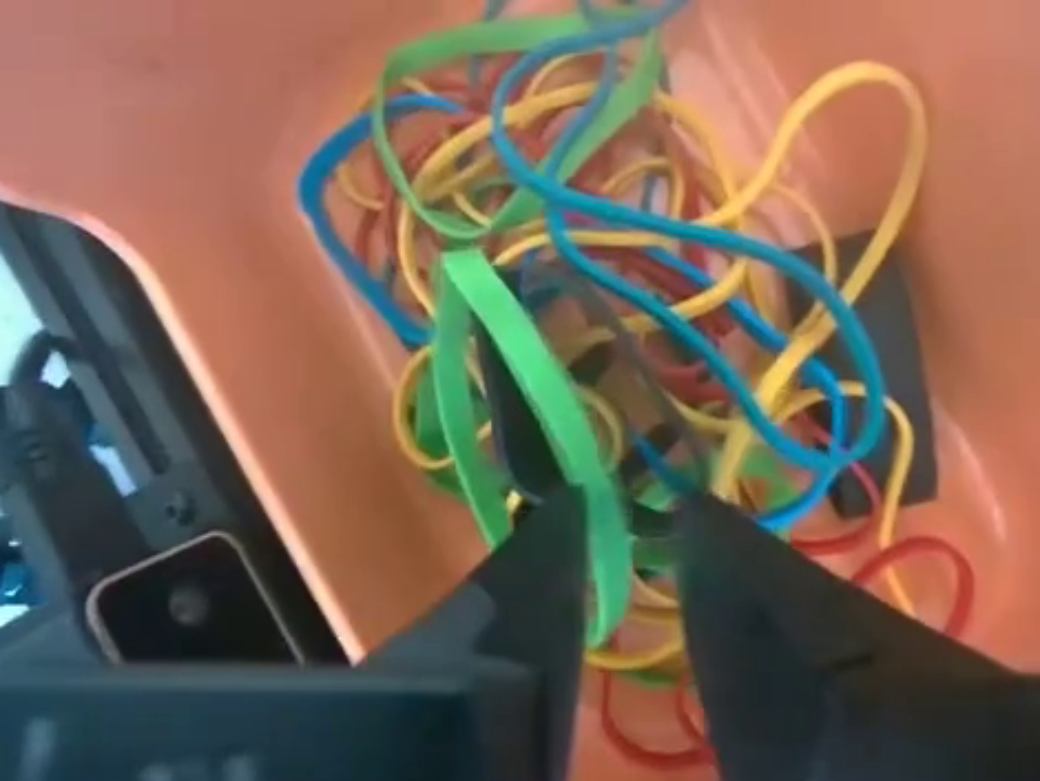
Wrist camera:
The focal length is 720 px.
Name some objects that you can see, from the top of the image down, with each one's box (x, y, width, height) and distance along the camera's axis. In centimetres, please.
blue rubber band: [297, 95, 165, 255]; 16.3 cm
yellow rubber band: [392, 345, 232, 126]; 13.0 cm
red rubber band: [852, 538, 124, 99]; 15.7 cm
red rubber band: [600, 670, 110, 102]; 16.8 cm

